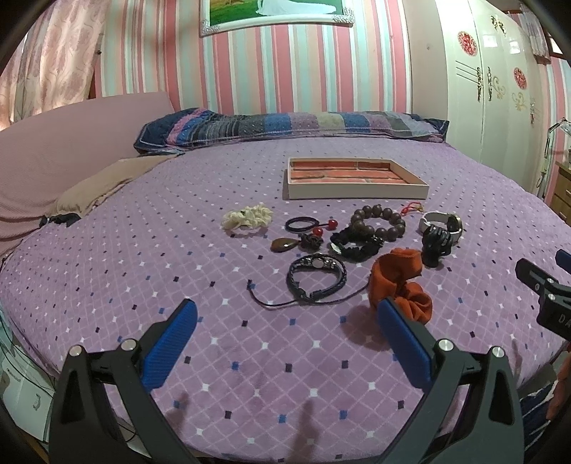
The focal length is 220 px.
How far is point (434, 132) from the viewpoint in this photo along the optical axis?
116.0 centimetres

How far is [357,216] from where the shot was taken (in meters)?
0.34

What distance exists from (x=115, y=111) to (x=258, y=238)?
1534 mm

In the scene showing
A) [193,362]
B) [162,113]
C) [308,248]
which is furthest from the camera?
[162,113]

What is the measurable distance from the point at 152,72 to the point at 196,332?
2.28m

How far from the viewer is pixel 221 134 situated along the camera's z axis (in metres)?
1.22

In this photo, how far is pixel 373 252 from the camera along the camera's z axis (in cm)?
27.4

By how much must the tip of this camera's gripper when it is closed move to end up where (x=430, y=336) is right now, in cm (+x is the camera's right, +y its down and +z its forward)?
(5.9, 0.7, -6.2)

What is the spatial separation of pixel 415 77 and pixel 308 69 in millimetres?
969

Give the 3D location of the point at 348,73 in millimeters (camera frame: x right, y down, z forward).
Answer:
(535, -1385, 1473)

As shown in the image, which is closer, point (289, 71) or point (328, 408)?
point (328, 408)

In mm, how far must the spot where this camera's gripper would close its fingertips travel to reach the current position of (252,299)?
121

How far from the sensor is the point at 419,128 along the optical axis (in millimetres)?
1200

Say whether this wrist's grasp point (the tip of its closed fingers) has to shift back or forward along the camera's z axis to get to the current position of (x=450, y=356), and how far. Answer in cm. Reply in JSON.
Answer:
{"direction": "back", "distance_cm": 7.8}

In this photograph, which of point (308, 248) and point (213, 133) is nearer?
point (308, 248)

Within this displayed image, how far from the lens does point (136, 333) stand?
0.19m

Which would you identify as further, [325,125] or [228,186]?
[325,125]

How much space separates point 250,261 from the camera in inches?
11.41

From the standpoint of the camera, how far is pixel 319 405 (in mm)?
143

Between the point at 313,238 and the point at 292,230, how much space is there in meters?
0.06

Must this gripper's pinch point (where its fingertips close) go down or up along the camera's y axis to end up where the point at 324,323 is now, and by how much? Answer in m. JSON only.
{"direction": "down", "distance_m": 0.056}

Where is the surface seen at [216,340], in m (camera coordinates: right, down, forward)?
(-0.071, 0.109, 0.199)

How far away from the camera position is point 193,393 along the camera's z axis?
15.1 centimetres

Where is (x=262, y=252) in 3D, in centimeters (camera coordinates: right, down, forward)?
(-3.2, 2.5, 30.6)

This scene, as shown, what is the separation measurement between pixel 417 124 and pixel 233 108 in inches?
60.14

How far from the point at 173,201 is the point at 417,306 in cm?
53.7

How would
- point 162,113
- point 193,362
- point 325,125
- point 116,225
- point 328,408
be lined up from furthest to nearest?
point 162,113, point 325,125, point 116,225, point 193,362, point 328,408
